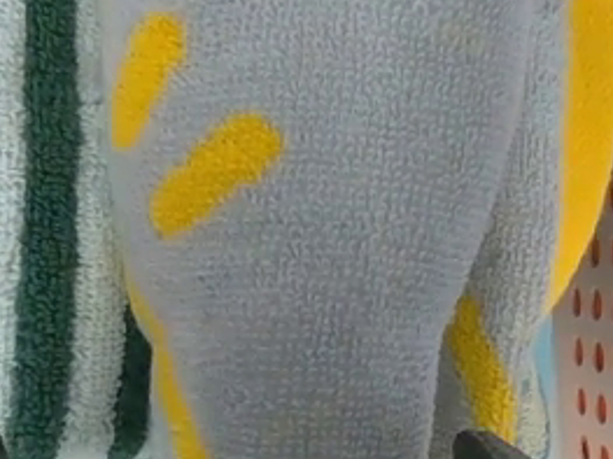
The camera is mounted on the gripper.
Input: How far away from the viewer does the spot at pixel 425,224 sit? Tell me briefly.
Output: Depth: 143 millimetres.
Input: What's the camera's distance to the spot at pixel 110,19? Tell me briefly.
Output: About 155 millimetres.
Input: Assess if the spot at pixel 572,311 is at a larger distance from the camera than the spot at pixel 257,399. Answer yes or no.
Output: yes
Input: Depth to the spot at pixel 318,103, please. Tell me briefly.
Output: Somewhere near 140 millimetres.
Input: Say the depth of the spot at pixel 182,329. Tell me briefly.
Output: The depth is 145 millimetres.
